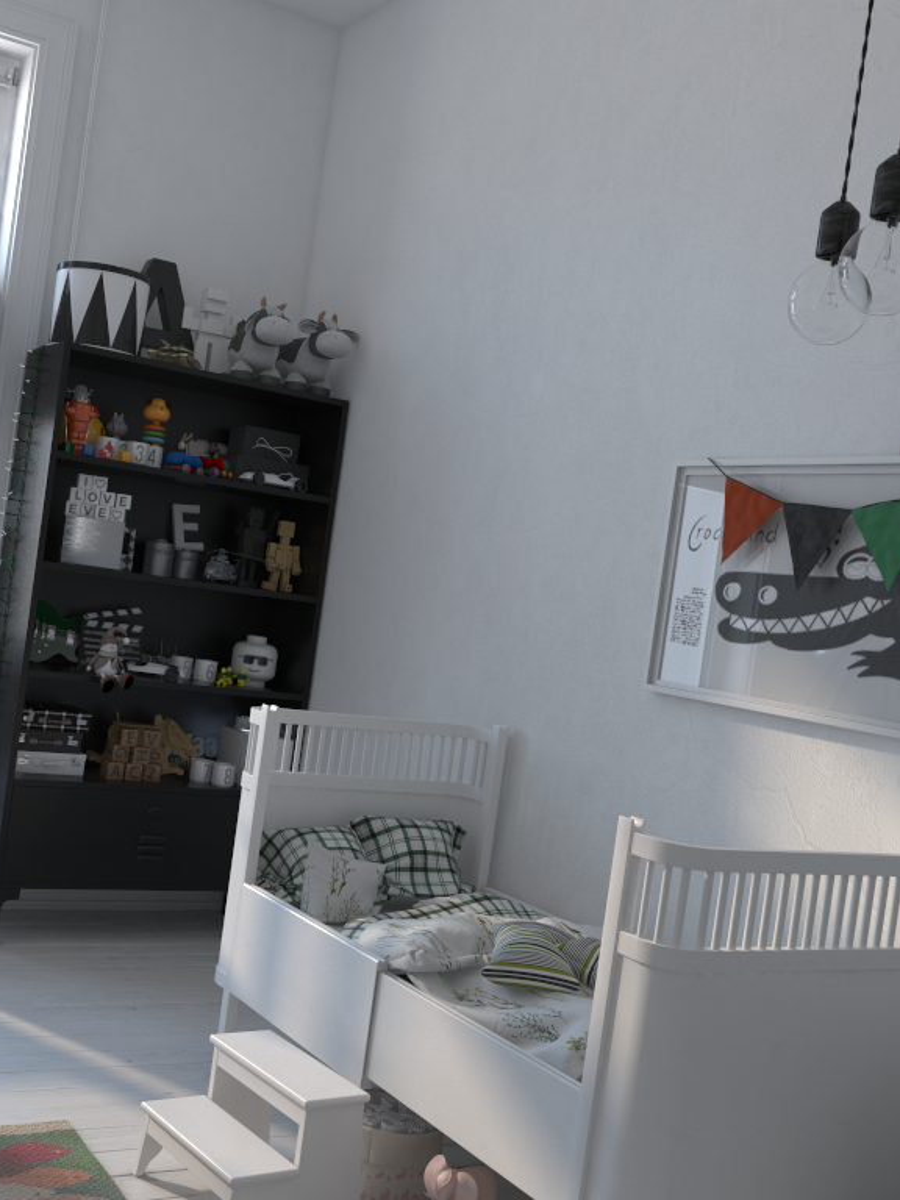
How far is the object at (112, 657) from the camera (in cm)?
392.3
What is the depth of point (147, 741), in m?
4.19
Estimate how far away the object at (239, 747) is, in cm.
432.6
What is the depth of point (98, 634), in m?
4.17
